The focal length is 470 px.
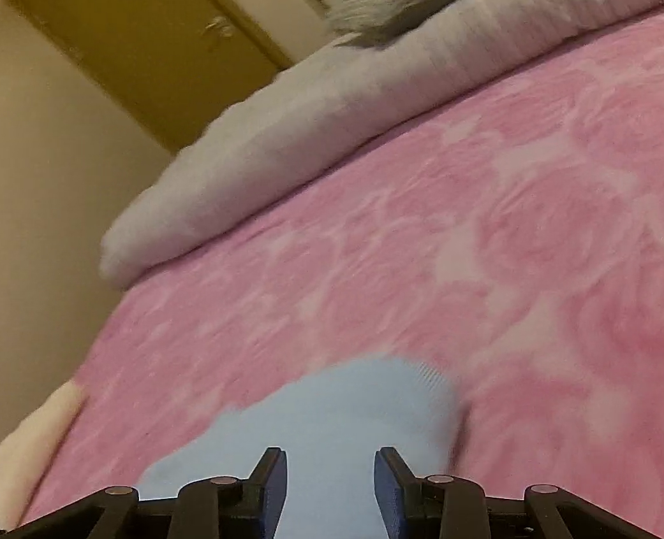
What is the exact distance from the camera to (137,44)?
6.796ft

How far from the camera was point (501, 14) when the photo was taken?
48.5 cm

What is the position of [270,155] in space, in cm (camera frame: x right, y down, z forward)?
(-9.1, -17.4, 70.2)

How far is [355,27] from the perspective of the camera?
2.085 ft

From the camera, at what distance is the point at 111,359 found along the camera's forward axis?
2.552 ft

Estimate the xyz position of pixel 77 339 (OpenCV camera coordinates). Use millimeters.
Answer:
(-1012, 247, 1686)

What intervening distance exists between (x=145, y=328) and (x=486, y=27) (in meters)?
0.685

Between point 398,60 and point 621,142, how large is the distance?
35.1cm

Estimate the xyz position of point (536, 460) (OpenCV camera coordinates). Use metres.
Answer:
(0.084, 0.074, 0.168)

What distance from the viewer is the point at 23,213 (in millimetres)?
1700

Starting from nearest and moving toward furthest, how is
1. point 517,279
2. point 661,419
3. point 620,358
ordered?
point 661,419, point 620,358, point 517,279

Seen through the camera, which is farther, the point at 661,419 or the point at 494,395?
the point at 494,395

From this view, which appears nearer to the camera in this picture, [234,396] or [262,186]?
[234,396]

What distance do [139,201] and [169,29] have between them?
148.9 cm

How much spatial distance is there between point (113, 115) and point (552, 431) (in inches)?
102.37

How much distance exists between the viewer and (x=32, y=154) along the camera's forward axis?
5.983 feet

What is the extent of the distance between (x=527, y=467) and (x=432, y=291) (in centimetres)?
15.6

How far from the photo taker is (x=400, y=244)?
38.2 cm

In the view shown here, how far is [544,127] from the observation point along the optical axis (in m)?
0.362

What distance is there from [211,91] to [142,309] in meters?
1.639

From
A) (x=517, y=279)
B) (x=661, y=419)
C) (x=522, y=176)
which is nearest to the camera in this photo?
(x=661, y=419)

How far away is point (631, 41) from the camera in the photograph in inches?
14.26
